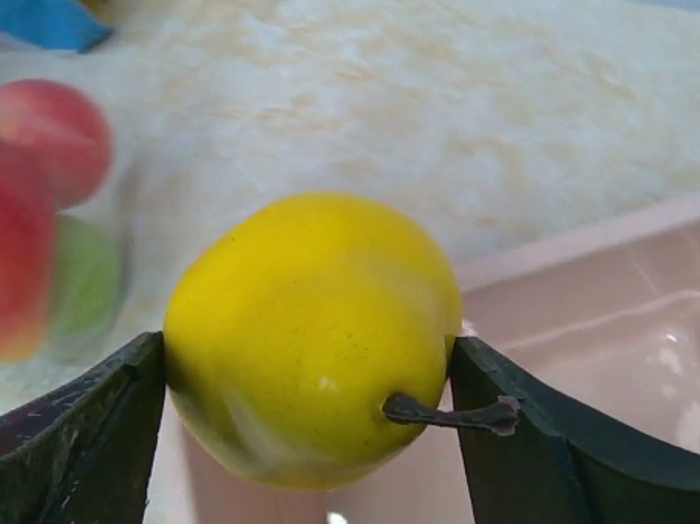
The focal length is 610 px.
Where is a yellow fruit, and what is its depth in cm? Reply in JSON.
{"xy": [319, 311], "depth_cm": 11.7}
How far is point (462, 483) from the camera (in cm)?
34.2
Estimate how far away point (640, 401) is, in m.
0.344
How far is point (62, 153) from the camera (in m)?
0.351
